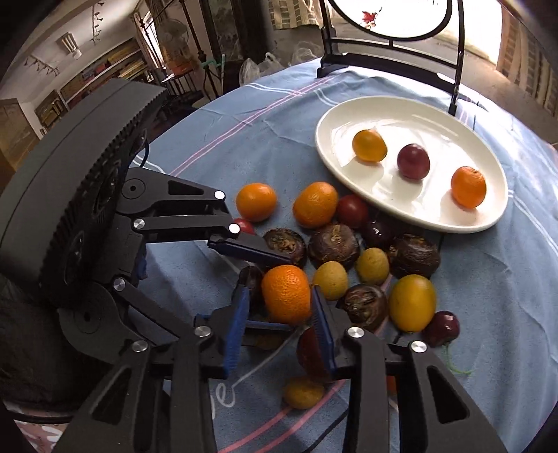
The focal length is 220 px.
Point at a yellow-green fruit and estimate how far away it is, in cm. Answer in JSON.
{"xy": [332, 279], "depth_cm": 14.1}
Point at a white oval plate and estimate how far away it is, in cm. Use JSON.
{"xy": [404, 121], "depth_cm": 25.6}
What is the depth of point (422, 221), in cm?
14.3
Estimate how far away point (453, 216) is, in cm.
16.6
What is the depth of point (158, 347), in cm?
7.0
